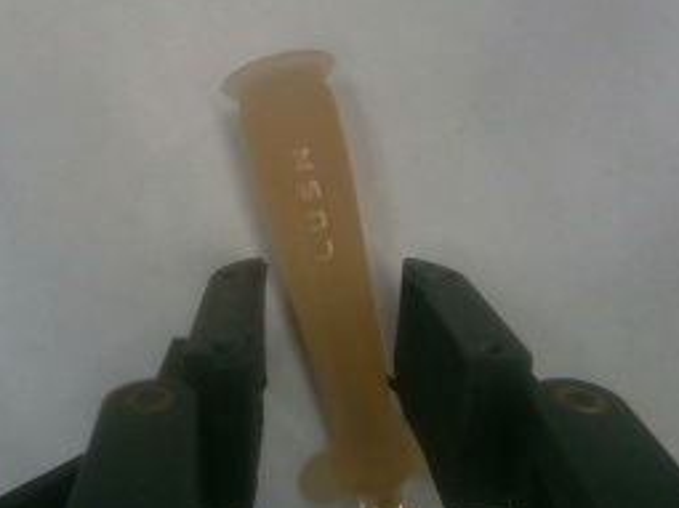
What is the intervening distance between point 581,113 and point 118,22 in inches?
3.78

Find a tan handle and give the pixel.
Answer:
(323,240)

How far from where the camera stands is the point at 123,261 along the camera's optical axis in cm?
11.3

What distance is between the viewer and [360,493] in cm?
11.0

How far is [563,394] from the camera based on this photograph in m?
0.070

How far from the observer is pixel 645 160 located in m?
0.123

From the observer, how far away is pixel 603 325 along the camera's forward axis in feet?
0.394

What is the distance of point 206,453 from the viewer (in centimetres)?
7.0

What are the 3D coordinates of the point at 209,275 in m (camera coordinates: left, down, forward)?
(0.026, 0.004, 0.114)

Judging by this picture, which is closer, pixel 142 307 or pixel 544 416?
pixel 544 416

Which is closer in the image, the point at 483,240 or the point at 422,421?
the point at 422,421

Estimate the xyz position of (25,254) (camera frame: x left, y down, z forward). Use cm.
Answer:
(6.4, 0.0, 11.2)

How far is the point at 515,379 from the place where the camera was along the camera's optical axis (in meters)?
0.071

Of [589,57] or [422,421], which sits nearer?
[422,421]

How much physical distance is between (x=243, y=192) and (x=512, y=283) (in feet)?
0.186

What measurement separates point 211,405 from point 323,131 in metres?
0.052

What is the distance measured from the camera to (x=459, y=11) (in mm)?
121

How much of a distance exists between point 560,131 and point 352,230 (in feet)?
0.176
